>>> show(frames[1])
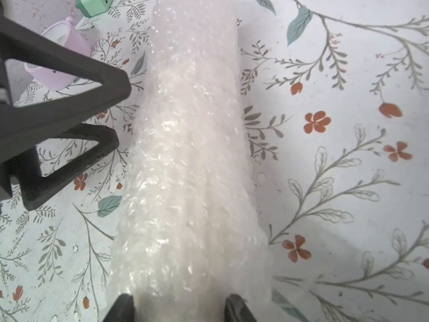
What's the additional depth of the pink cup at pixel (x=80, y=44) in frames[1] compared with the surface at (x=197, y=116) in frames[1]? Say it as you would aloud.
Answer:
One hundred seventy-seven millimetres.
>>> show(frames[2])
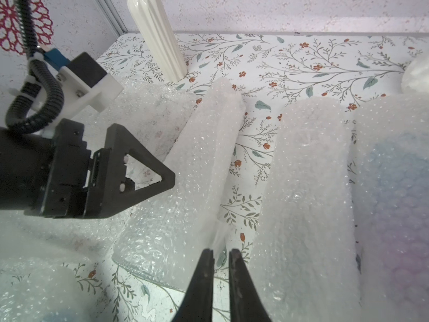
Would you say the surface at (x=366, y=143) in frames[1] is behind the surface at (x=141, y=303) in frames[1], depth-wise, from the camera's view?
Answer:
Yes.
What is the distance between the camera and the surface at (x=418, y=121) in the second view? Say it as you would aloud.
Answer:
One hundred eighty-nine millimetres.
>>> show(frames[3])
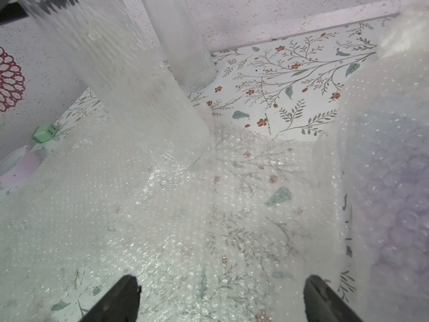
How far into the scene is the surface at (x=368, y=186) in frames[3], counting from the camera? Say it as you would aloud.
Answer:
One hundred fifty-two millimetres.
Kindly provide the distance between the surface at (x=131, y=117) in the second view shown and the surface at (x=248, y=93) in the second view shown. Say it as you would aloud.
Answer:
Two hundred sixty-three millimetres.
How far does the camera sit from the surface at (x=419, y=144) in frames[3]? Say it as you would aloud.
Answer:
One hundred forty-seven millimetres.
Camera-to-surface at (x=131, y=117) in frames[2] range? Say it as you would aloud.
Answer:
Four hundred eight millimetres.
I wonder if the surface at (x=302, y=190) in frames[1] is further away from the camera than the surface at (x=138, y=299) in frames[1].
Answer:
Yes.
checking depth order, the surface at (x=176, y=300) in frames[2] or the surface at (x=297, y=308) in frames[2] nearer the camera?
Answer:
The surface at (x=297, y=308) in frames[2].
